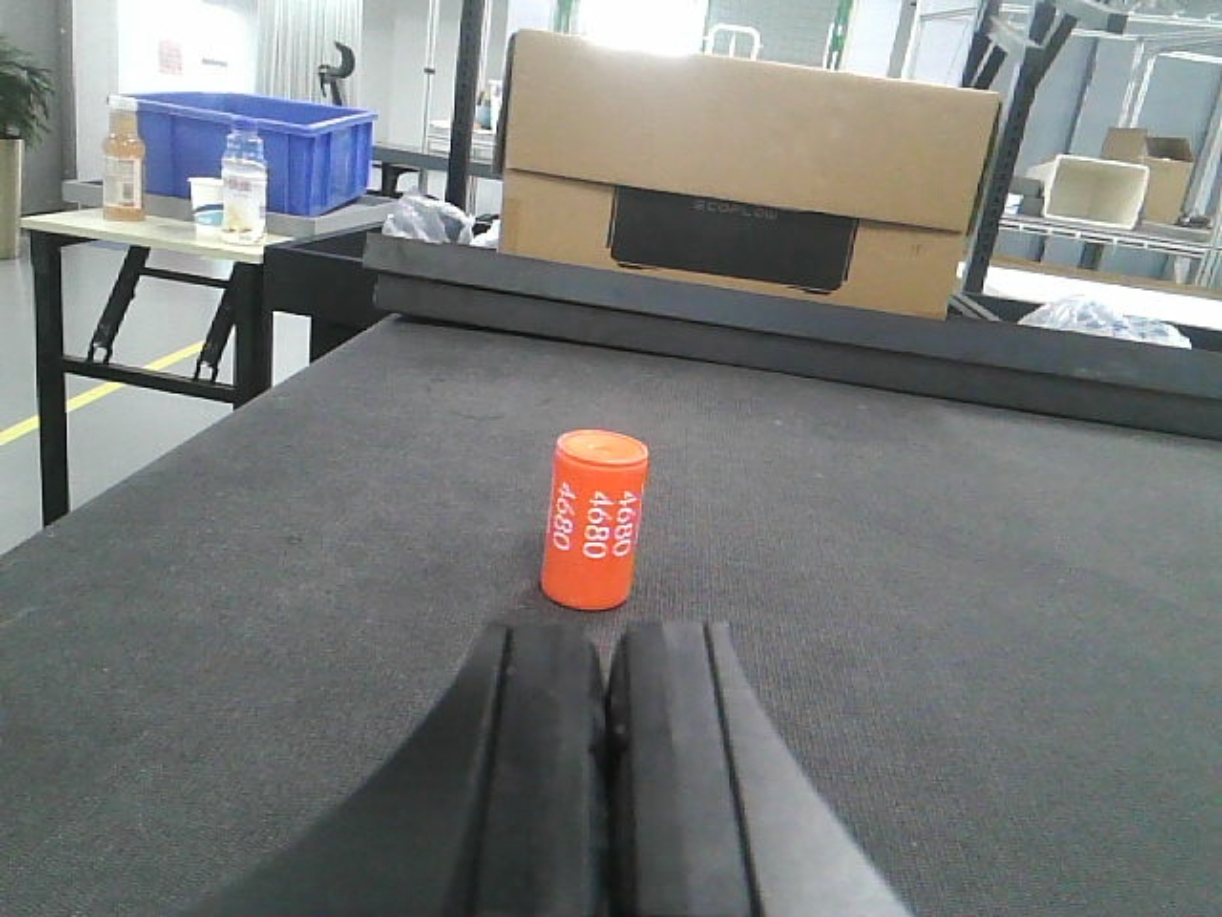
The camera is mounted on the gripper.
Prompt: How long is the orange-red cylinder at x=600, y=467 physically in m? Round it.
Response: 0.09 meters

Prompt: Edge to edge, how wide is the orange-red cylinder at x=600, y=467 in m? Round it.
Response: 0.04 meters

